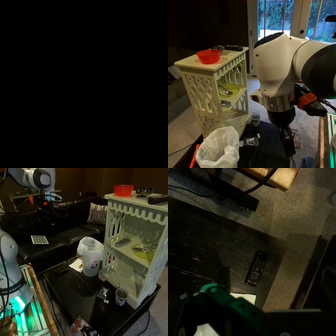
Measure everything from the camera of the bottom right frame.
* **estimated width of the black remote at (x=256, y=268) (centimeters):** 5.8
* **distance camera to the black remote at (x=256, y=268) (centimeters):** 75.1
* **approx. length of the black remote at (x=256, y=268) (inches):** 6.3
